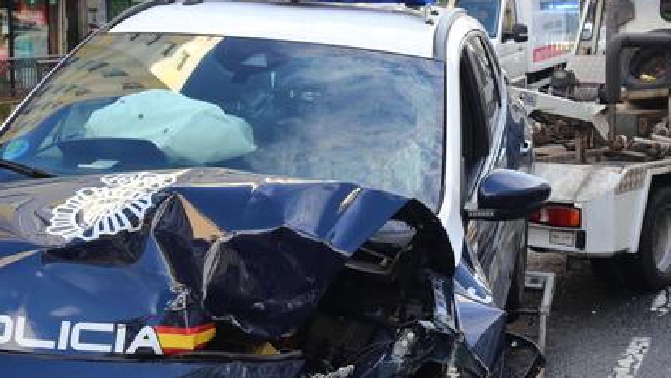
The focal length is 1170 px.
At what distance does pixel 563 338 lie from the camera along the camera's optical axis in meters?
7.06

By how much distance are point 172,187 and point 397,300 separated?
2.33ft

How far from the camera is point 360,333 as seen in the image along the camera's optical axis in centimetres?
319

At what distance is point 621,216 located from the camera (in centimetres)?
745

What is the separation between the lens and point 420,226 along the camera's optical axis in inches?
127

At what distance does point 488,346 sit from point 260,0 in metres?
2.22

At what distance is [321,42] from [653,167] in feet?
13.1

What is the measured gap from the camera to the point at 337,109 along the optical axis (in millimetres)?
4237

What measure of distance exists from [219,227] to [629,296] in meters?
5.74

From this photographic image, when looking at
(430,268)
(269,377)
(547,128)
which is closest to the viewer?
(269,377)

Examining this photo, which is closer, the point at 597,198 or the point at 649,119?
the point at 597,198

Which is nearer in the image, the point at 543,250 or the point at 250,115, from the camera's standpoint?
the point at 250,115

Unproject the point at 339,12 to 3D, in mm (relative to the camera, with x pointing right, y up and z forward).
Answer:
(19, 732, 4883)

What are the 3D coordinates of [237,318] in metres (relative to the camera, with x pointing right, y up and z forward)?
(-0.23, -0.30, 2.76)

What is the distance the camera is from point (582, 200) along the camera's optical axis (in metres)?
7.29

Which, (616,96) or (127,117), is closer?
(127,117)

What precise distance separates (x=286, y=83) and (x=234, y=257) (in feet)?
5.36

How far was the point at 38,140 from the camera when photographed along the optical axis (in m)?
4.28

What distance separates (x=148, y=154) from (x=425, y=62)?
1.15 m

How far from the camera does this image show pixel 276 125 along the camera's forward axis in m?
4.18

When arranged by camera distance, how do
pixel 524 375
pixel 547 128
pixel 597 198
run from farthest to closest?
pixel 547 128, pixel 597 198, pixel 524 375

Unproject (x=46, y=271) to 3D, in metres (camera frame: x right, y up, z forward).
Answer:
(-0.68, -0.19, 2.79)

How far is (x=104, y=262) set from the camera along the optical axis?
9.22 feet
